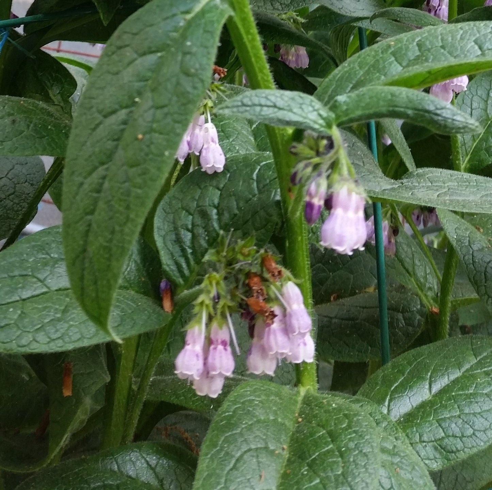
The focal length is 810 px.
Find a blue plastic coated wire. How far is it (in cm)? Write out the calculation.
Location: (378, 236)
Endpoints: (360, 27), (387, 362)
Size in the image = sqrt((387 - 360)^2 + (362 - 27)^2) = 336 px
Actual size ≈ 17.3 cm
Depth = focal length * actual size / size in the image = 810 * 17.3 / 336 = 41.7 cm
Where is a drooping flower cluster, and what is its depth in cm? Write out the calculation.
Location: (256, 307)
Endpoints: (194, 387), (284, 269)
Size in the image = sqrt((284 - 194)^2 + (387 - 269)^2) = 148 px
Actual size ≈ 6.0 cm
Depth = focal length * actual size / size in the image = 810 * 6.0 / 148 = 32.8 cm
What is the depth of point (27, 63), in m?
0.467
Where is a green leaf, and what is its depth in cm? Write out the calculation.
Location: (402, 109)
Endpoints: (332, 101), (478, 123)
Size in the image = sqrt((478 - 332)^2 + (123 - 101)^2) = 148 px
Actual size ≈ 5.1 cm
Depth = focal length * actual size / size in the image = 810 * 5.1 / 148 = 27.9 cm
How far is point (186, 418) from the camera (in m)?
0.447
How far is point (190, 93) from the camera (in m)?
0.251
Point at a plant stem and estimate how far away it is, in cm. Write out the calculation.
Location: (148, 375)
Endpoints: (123, 443), (176, 307)
Size in the image = sqrt((176 - 123)^2 + (443 - 307)^2) = 146 px
Actual size ≈ 6.6 cm
Depth = focal length * actual size / size in the image = 810 * 6.6 / 146 = 36.6 cm
